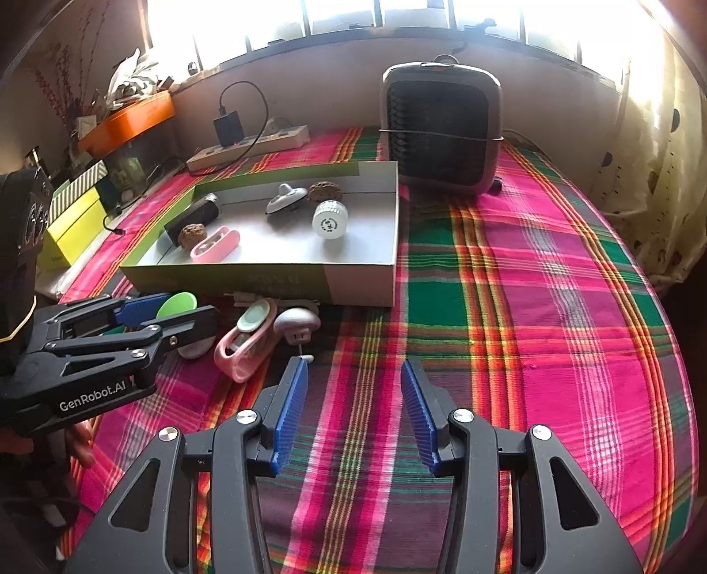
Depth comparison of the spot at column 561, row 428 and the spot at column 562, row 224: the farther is the spot at column 562, row 224.
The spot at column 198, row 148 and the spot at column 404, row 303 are 673 mm apart.
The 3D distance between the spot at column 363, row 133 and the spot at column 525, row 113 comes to 336 mm.
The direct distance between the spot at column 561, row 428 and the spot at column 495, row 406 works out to 44 mm.
